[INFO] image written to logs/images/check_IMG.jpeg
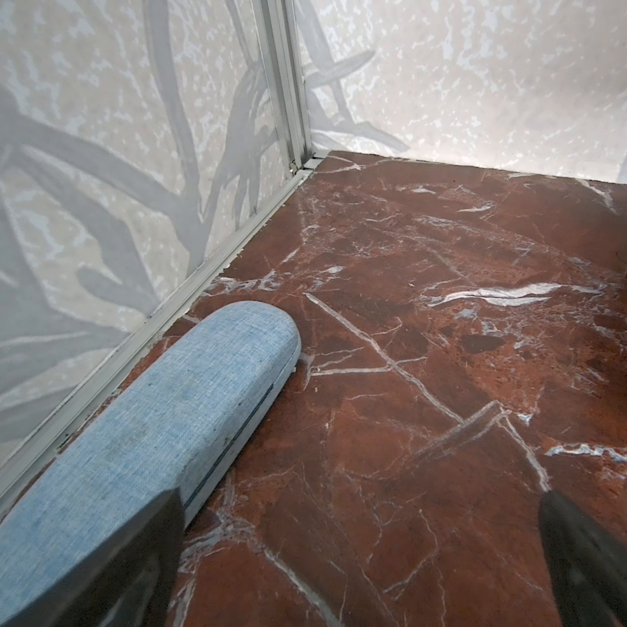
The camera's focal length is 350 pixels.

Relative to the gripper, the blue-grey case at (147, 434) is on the left.
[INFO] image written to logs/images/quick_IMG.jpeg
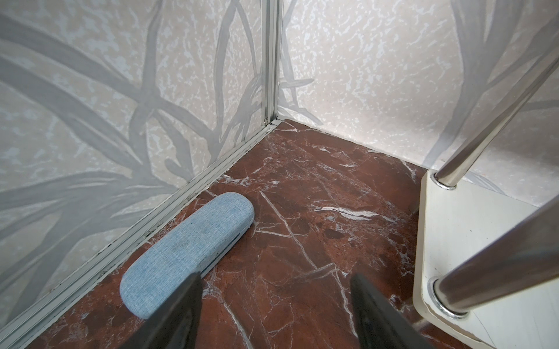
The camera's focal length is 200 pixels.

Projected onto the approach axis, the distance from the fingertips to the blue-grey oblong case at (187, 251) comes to 9.4 cm.
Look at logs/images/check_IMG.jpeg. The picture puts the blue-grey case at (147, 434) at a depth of 15.5 cm.
